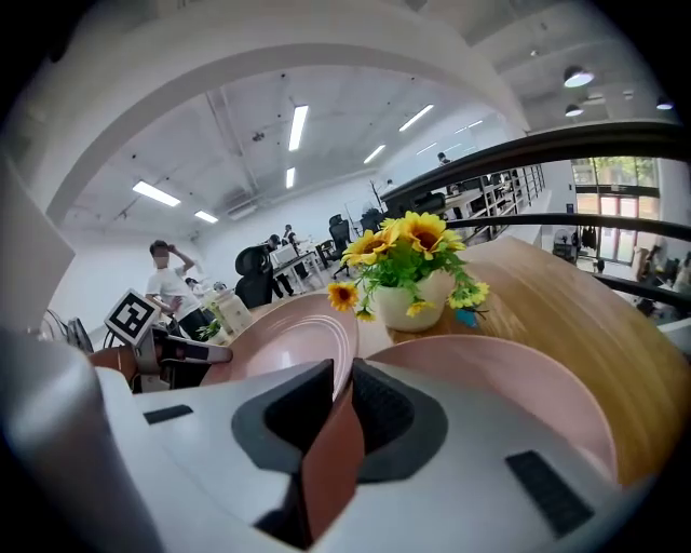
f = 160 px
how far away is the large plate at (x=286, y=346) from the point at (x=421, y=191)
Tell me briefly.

approx 0.80 m

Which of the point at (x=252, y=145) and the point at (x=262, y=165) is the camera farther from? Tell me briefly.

That's the point at (x=262, y=165).

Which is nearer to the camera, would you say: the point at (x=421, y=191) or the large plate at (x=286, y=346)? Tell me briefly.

The large plate at (x=286, y=346) is closer.

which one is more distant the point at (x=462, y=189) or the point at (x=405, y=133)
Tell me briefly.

I think the point at (x=405, y=133).

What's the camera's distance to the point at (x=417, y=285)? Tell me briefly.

It's 0.20 m away.

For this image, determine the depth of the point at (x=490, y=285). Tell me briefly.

I'd estimate 0.24 m.

